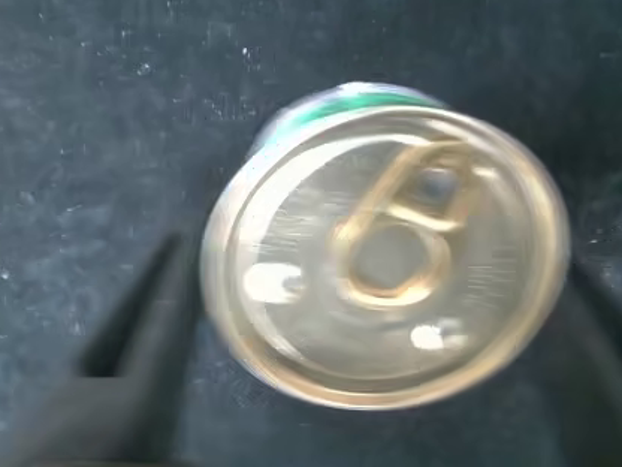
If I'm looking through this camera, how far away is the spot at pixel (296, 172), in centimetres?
8.5 centimetres

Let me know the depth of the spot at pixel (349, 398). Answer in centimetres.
10.0 centimetres

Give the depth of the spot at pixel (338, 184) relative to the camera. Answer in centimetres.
8.5 centimetres

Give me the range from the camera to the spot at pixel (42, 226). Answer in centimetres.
12.3 centimetres

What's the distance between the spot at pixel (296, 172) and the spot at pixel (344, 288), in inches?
0.9 inches

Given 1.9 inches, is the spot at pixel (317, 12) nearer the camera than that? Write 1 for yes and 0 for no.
0

